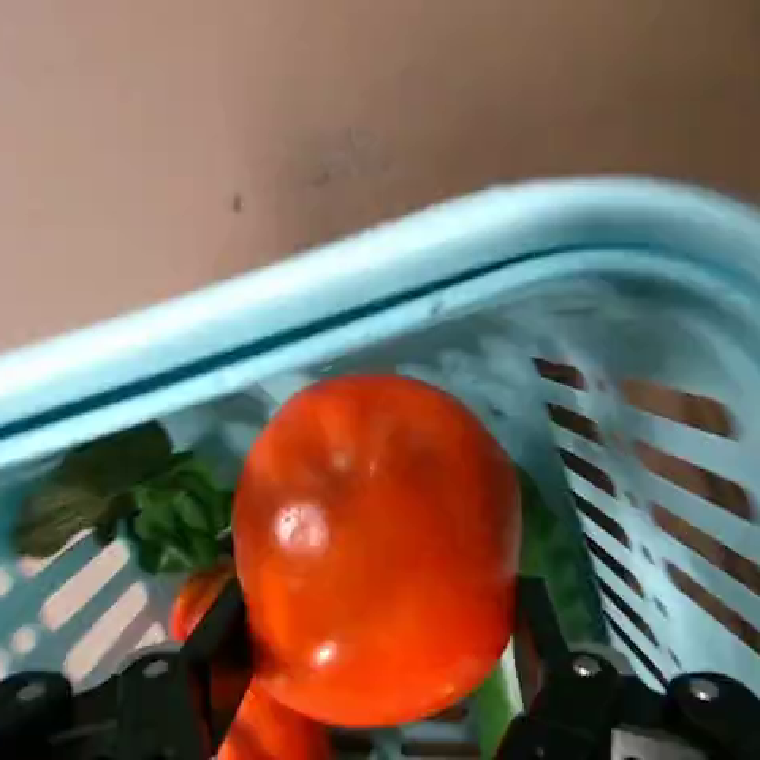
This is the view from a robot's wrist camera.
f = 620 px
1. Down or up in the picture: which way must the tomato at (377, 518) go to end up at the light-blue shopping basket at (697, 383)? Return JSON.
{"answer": "up"}
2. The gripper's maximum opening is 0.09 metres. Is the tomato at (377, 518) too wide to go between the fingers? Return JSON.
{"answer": false}
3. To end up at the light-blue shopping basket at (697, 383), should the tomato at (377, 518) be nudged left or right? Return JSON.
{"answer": "right"}
